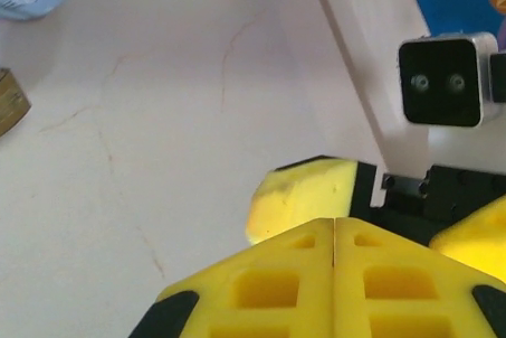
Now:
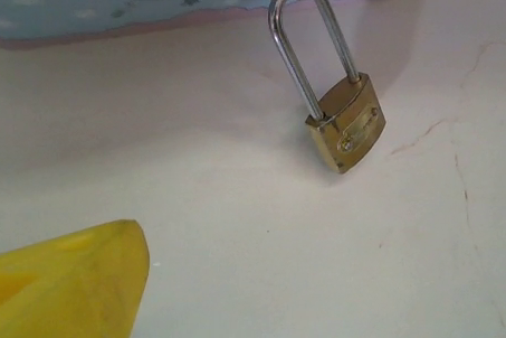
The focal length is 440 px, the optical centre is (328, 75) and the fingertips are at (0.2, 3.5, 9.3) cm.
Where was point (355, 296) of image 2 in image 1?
[11, 232]
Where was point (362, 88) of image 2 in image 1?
[3, 77]
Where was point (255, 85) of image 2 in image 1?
out of view
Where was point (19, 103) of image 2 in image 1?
out of view
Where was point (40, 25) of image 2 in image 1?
out of view
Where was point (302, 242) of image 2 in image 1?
out of view
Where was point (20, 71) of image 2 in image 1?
out of view
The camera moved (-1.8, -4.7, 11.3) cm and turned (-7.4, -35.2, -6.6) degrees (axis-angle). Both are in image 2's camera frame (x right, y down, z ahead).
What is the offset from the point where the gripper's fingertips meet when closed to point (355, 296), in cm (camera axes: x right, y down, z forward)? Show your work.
In image 1: (11, 232)
Lens distortion: small
With the camera's turn undone = (11, 232) rotated by (7.4, 35.2, 6.6) degrees = (318, 130)
Parallax in y = 130 - 296 = -166 px
Pixels from centre = 130 - 75 = 55 px
Depth = (focal length * move down - pixels from centre * move ahead) / parallax = (440 * (-4.7) - 55 * 11.3) / (-166) = (-2068 - 621.5) / (-166) = -2689.5 / (-166) = 16.2 cm
Right of the camera = (x - centre x) * depth / focal length = (355 - 328) * 16.2 / 440 = 1.0 cm
Down from the camera = (y - centre y) * depth / focal length = (296 - 75) * 16.2 / 440 = 8.1 cm
From the fingertips = (right, down, depth) - fingertips = (1.0, 8.1, 16.2) - (0.2, 3.5, 9.3) = (0.8, 4.6, 6.9) cm
Between the fingers? no
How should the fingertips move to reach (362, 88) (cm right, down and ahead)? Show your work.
In image 1: (3, 77)
Lens distortion: small
With the camera's turn undone = (3, 77) rotated by (7.4, 35.2, 6.6) degrees = (321, 7)
Parallax in y = 7 - 88 = -81 px
Pixels from centre = 7 - 75 = -68 px
Depth = (focal length * move down - pixels from centre * move ahead) / parallax = (440 * (-4.7) - (-68) * 11.3) / (-81) = (-2068 - (-768.4)) / (-81) = -1299.6 / (-81) = 16.0 cm
Right of the camera = (x - centre x) * depth / focal length = (362 - 328) * 16.0 / 440 = 1.2 cm
Down from the camera = (y - centre y) * depth / focal length = (88 - 75) * 16.0 / 440 = 0.5 cm
From the fingertips = (right, down, depth) - fingertips = (1.2, 0.5, 16.0) - (0.2, 3.5, 9.3) = (1.0, -3.0, 6.7) cm
Between the fingers? no
